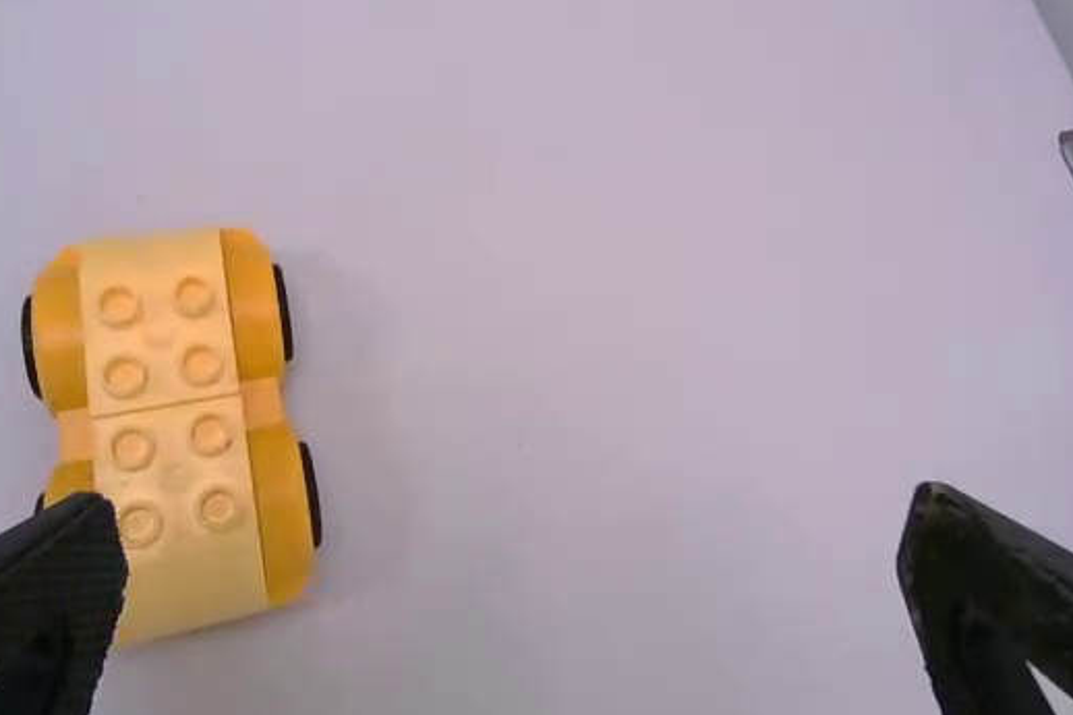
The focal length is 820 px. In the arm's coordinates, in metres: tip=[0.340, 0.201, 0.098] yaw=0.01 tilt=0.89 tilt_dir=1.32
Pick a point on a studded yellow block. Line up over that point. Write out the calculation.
Studded yellow block: pixel (158, 340)
Spot straight below the gripper: (360, 560)
Error right in the image ≈ -0.053 m
Error up in the image ≈ 0.046 m
Image right, in the arm's axes = (cos(yaw), sin(yaw)) = (cos(0.01), sin(0.01)) = (1.000, 0.010)
Image up, in the arm's axes = (-sin(yaw), cos(yaw)) = (-0.010, 1.000)
Move = error right × image right + error up × image up = -0.053 × (1.000, 0.010) + 0.046 × (-0.010, 1.000) = (-0.053, 0.045) m
New position = tip + move = (0.340, 0.201) + (-0.053, 0.045) = (0.287, 0.246) m
Distance to move = √((-0.053)² + 0.045²) = 0.070 m
Already lined up (within 0.02 m)? 0.070 ≥ 0.02, so no
